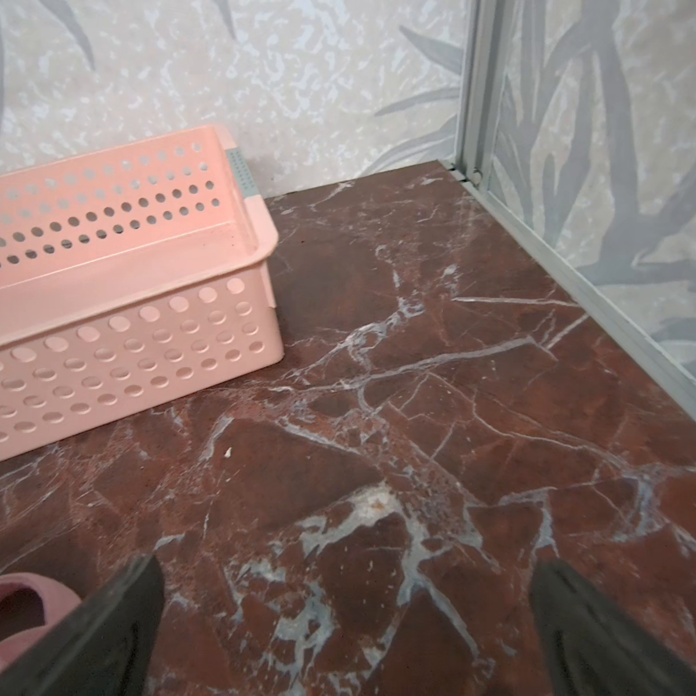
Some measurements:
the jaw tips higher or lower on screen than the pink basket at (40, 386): lower
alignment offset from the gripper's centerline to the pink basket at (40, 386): left: 16.3 cm, down: 2.2 cm
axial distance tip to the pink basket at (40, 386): 11.5 cm
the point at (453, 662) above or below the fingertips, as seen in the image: below
